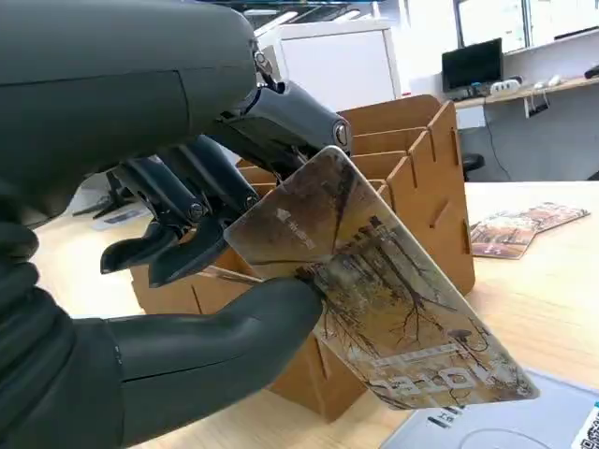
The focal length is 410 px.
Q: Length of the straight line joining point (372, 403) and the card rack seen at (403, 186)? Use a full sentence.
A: The 3D distance between point (372, 403) and the card rack seen at (403, 186) comes to 125 millimetres.
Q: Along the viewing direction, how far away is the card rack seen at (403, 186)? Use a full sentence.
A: The card rack seen at (403, 186) lies at roughly 234 millimetres from the camera.
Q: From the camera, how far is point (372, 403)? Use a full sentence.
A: Point (372, 403) has a depth from the camera of 228 millimetres.
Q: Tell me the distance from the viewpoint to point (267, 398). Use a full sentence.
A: The range from the camera to point (267, 398) is 253 millimetres.
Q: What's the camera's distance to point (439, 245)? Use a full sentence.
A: Point (439, 245) appears at a camera distance of 272 millimetres.
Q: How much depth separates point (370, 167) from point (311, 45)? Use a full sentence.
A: Point (311, 45) sits deeper in the scene than point (370, 167), by 245 millimetres.
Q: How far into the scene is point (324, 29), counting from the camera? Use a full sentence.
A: The camera is separated from point (324, 29) by 526 millimetres.
